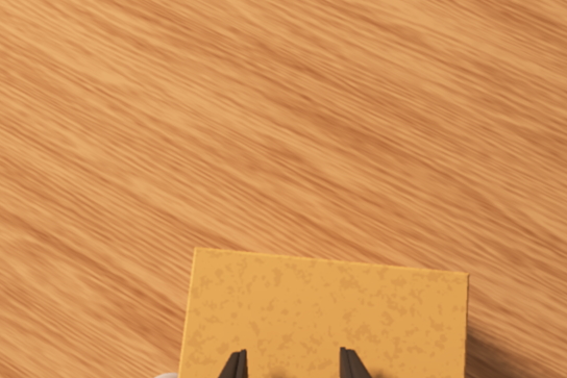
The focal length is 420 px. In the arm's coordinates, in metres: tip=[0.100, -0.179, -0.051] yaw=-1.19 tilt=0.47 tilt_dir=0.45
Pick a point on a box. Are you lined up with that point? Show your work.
Box: at (309, 333)
Where the gripper would land: (294, 356)
Gap right in the image ≈ 0.005 m
Gap up in the image ≈ 0.007 m
Image right, in the arm's axes = (cos(yaw), sin(yaw)) = (cos(-1.19), sin(-1.19)) = (0.372, -0.928)
Image up, in the arm's axes = (-sin(yaw), cos(yaw)) = (0.928, 0.372)
Move = gap right × image right + gap up × image up = 0.005 × (0.372, -0.928) + 0.007 × (0.928, 0.372) = (0.008, -0.002) m
New position = tip + move = (0.100, -0.179) + (0.008, -0.002) = (0.108, -0.181) m
Length of the move = √(0.008² + (-0.002)²) = 0.008 m
Lined up (within 0.02 m)? 0.008 < 0.02, so yes
